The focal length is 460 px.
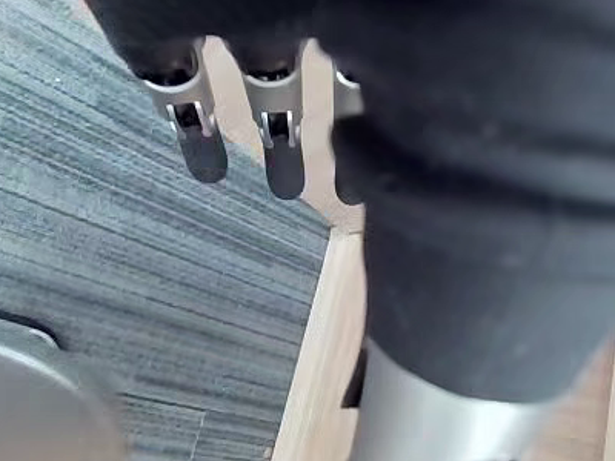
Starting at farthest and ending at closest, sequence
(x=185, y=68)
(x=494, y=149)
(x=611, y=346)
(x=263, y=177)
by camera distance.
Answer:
(x=263, y=177) → (x=611, y=346) → (x=185, y=68) → (x=494, y=149)

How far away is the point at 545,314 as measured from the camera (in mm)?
46

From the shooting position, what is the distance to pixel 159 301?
595 millimetres

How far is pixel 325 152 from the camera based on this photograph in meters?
0.553

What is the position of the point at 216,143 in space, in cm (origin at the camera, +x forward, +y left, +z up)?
(17.0, 3.2, 3.0)

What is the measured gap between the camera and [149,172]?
615 mm

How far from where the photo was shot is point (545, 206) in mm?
42

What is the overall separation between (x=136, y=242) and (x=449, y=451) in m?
0.583

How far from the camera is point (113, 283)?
57.0 cm

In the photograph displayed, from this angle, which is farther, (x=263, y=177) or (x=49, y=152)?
(x=263, y=177)

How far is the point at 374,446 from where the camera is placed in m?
0.062

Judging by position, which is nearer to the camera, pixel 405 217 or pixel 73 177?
pixel 405 217

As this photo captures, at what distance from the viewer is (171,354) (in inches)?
23.33

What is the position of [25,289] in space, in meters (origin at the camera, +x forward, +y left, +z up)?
(0.523, 0.304, -0.066)

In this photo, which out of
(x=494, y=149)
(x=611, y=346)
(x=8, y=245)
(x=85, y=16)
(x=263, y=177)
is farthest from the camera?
(x=263, y=177)

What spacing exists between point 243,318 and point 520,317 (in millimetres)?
626

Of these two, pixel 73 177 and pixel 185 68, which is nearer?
pixel 185 68

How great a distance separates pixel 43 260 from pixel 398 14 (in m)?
0.578

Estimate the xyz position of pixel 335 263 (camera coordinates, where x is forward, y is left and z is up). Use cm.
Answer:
(70.8, -4.4, -5.1)

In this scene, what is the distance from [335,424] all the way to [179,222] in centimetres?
35.4

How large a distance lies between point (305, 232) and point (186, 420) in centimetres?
31.6

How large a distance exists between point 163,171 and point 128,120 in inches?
2.79

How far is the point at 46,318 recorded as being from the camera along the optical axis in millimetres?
529
